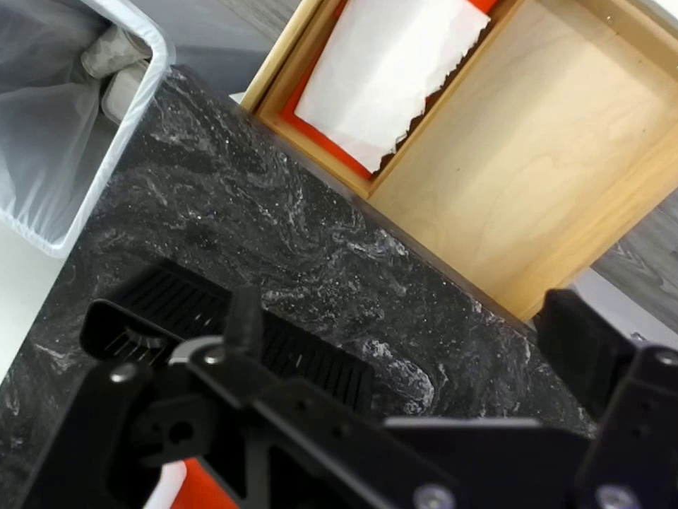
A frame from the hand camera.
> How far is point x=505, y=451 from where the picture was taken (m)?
0.091
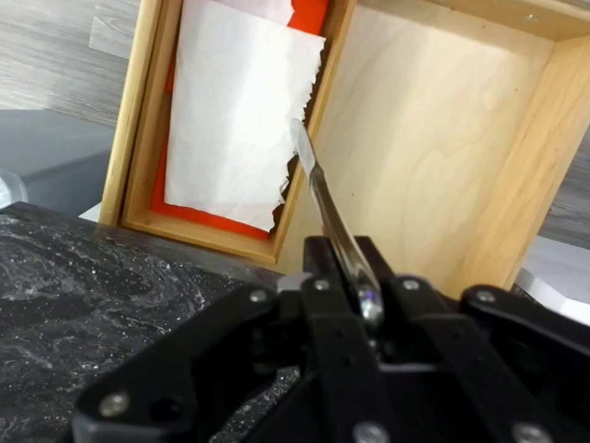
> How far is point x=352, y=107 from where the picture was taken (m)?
0.465
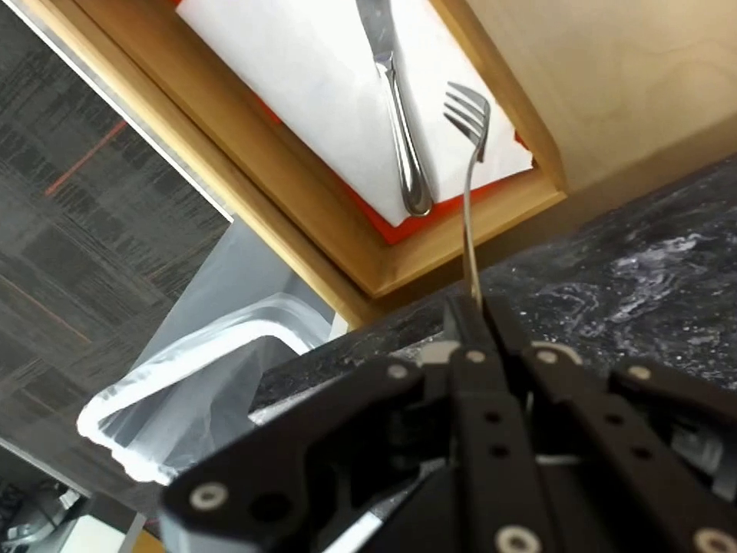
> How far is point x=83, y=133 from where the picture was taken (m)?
1.365
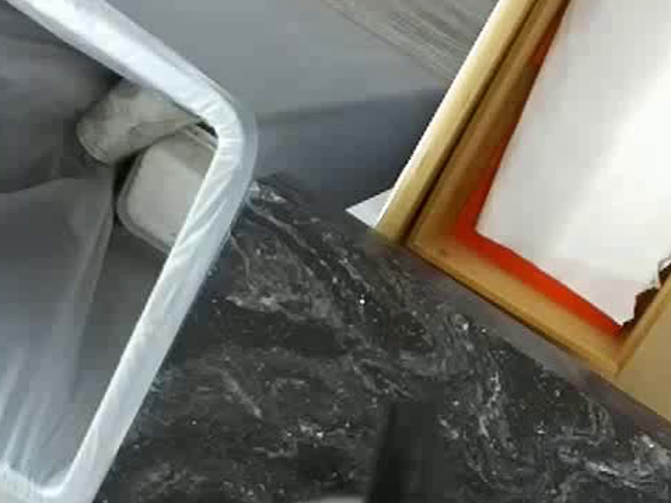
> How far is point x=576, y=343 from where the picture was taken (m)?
0.603
